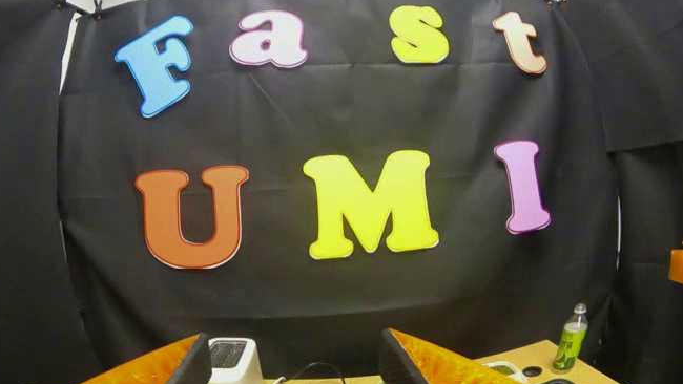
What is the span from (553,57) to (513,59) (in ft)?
0.629

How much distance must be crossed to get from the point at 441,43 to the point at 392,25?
0.162m

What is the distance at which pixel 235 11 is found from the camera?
0.834 meters

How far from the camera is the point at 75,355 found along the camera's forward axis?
0.596 m

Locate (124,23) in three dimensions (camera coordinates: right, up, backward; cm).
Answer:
(-67.7, 63.0, -78.5)

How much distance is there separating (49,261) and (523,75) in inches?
60.38

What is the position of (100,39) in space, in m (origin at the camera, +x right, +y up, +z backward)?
(-0.759, 0.575, -0.770)

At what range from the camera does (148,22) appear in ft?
2.613

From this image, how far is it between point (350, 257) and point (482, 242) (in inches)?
14.43

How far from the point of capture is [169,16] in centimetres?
80.7

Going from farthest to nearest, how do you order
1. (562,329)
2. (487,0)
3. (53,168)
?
(487,0), (562,329), (53,168)

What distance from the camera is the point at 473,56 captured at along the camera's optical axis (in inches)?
35.75

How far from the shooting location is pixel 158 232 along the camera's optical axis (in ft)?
2.476

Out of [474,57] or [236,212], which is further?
[474,57]

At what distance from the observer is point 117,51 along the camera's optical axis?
0.776 metres

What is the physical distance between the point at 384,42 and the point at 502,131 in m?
0.450

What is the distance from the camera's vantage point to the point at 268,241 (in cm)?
79.4

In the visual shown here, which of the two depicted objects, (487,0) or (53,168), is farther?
(487,0)

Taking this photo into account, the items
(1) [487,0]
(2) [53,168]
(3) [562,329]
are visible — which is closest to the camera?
(2) [53,168]

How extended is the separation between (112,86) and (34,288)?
0.685 m

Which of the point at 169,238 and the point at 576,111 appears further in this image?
the point at 576,111

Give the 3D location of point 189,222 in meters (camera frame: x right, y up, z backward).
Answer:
(-0.377, -0.089, -0.773)

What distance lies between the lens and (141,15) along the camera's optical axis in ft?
2.605
